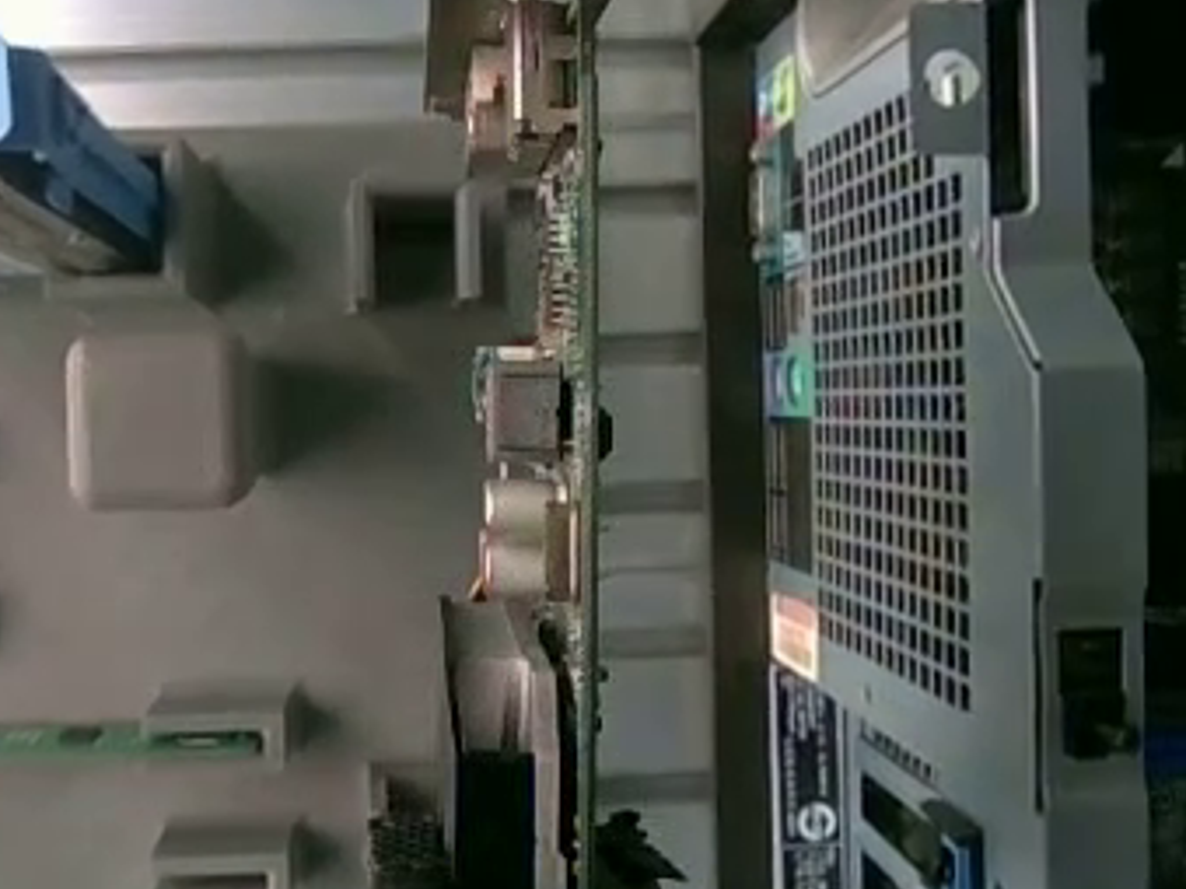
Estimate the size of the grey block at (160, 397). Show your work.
Actual size: about 3.0 cm
Endpoints: (160, 327), (160, 509)
Size in the image = 509 - 327 = 182 px
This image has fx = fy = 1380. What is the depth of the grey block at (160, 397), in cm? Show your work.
Distance from the camera = focal length * actual size / size in the image = 1380 * 3.0 / 182 = 22.7 cm
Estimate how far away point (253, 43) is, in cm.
37.0
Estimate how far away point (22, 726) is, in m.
0.36
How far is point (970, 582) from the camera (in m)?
0.23
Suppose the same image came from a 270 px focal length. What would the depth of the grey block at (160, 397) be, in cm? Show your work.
Distance from the camera = focal length * actual size / size in the image = 270 * 3.0 / 182 = 4.5 cm
